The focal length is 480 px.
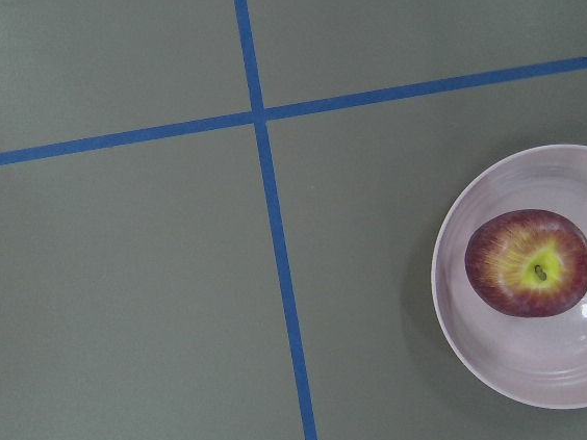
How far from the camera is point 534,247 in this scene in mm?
325

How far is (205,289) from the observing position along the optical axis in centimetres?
39.7

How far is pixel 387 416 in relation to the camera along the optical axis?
39.5 cm

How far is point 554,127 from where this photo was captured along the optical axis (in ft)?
1.306

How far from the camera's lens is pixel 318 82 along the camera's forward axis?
0.399m

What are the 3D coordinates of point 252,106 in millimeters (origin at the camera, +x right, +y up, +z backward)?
(-34, 93, -399)

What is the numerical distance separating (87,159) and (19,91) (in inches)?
3.23

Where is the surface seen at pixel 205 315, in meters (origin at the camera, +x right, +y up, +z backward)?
(-0.073, -0.079, -0.396)

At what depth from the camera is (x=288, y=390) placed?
395 mm

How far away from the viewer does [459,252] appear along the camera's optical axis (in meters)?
0.389

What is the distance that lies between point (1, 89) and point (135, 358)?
0.251 meters

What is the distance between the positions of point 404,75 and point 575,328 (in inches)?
9.63

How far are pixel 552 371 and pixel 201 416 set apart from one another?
0.285 metres

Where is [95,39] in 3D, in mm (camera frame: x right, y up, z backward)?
(-165, 150, -401)

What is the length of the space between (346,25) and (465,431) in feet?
1.135

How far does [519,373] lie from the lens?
1.255 ft

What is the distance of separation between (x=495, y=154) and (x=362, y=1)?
16.5 cm

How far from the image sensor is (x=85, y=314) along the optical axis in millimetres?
397
